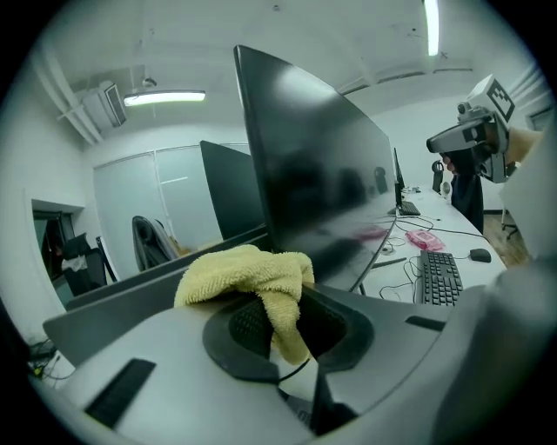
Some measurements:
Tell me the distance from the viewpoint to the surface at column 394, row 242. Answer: The camera's distance to the surface at column 394, row 242 comes out to 0.487 m.
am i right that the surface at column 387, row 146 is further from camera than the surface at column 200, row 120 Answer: no
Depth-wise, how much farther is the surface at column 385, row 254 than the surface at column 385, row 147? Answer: The surface at column 385, row 254 sits deeper in the scene than the surface at column 385, row 147, by 0.085 m.
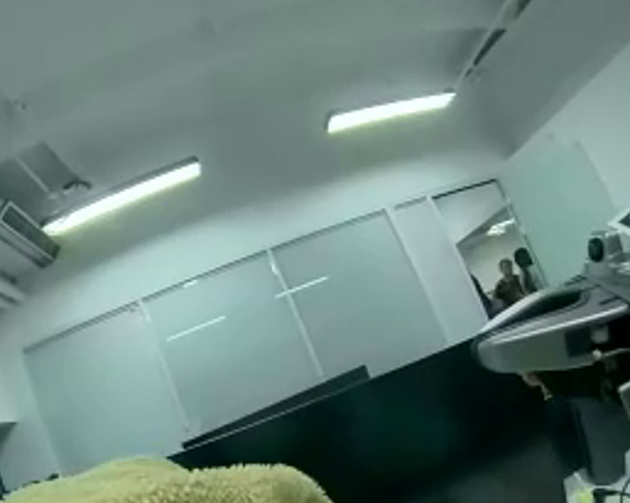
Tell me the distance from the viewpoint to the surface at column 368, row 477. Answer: The camera's distance to the surface at column 368, row 477 comes out to 0.482 m.
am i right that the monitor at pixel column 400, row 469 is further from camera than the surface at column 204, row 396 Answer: no
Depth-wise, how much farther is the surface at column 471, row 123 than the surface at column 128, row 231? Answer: The surface at column 471, row 123 sits deeper in the scene than the surface at column 128, row 231, by 1.275 m.
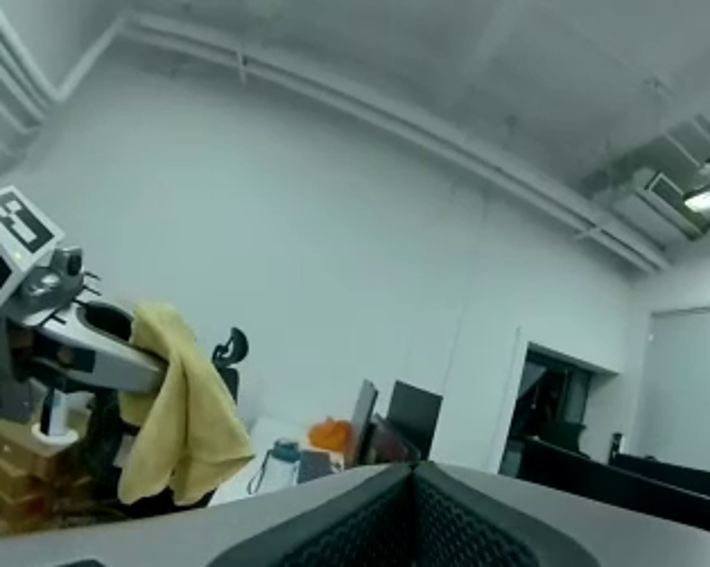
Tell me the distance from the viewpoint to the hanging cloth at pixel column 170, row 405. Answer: The camera's distance to the hanging cloth at pixel column 170, row 405 comes out to 0.243 m.
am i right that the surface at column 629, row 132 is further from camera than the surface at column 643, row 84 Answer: yes
